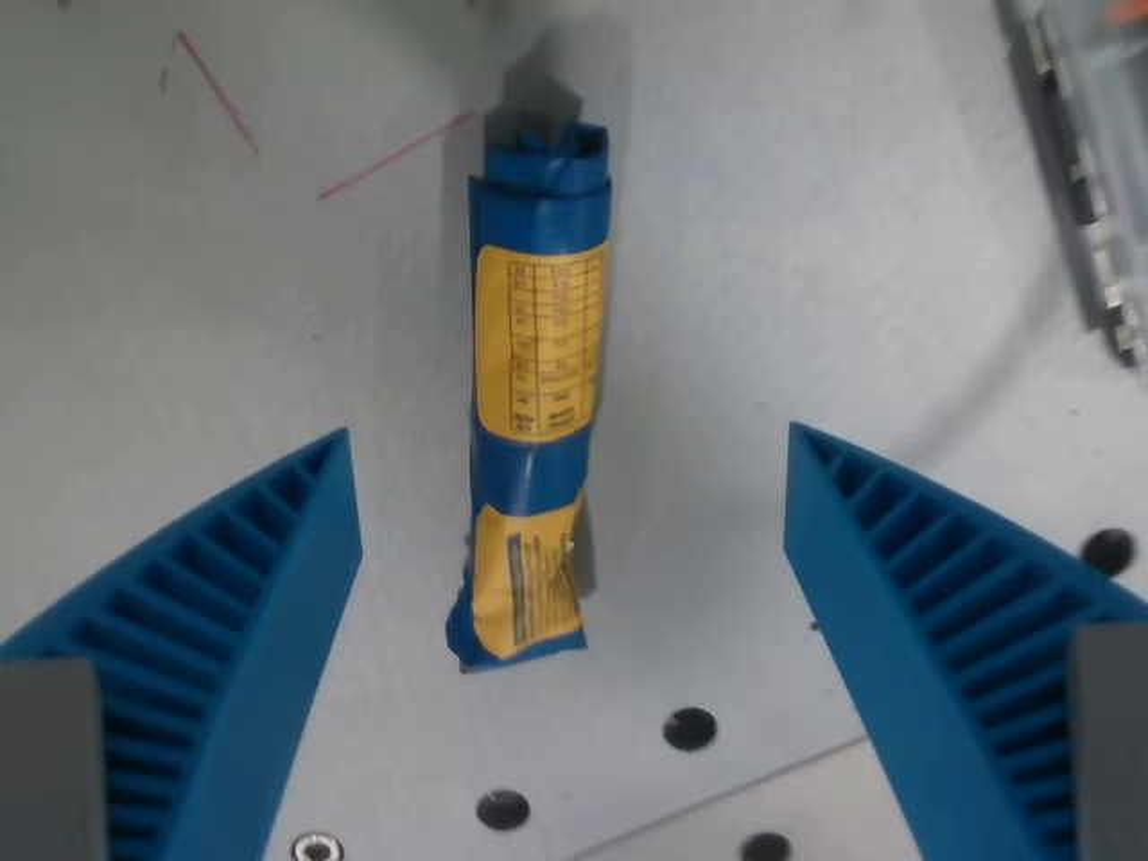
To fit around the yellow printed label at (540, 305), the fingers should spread 0.031 metres.
